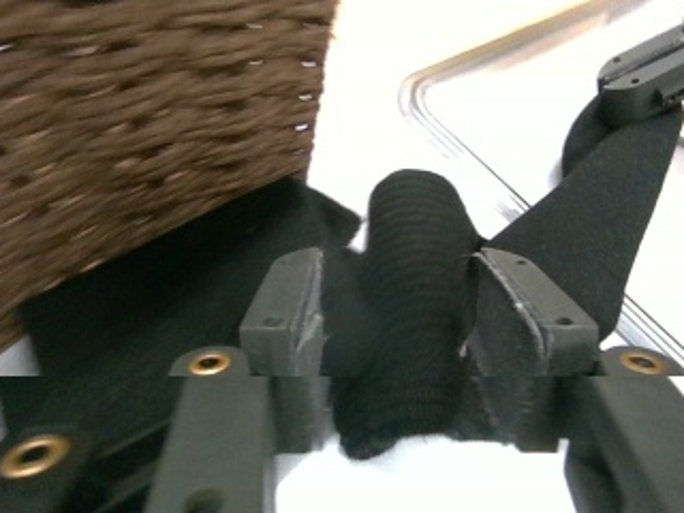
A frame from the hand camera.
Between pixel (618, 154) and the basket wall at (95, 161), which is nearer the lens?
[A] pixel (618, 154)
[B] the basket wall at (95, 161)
B
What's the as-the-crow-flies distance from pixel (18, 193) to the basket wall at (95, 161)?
0.017 m
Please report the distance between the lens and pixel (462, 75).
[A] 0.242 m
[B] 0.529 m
A
